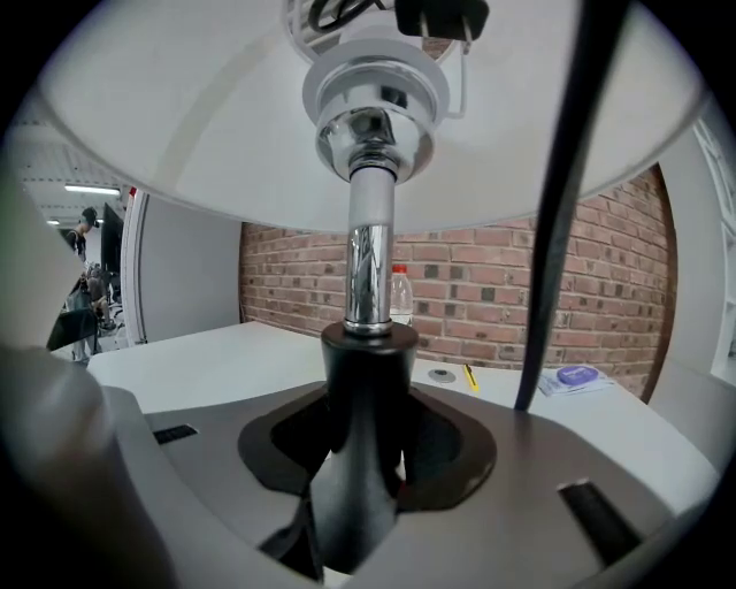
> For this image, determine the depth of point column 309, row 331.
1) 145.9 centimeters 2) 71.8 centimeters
2) 71.8 centimeters
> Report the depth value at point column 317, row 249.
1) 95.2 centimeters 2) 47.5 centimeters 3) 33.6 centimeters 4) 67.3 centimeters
4) 67.3 centimeters
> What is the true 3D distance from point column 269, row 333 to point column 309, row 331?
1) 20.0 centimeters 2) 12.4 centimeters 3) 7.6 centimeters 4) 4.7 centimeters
1) 20.0 centimeters
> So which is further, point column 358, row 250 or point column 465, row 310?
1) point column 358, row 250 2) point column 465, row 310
2) point column 465, row 310
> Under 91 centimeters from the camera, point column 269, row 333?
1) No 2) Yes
2) Yes
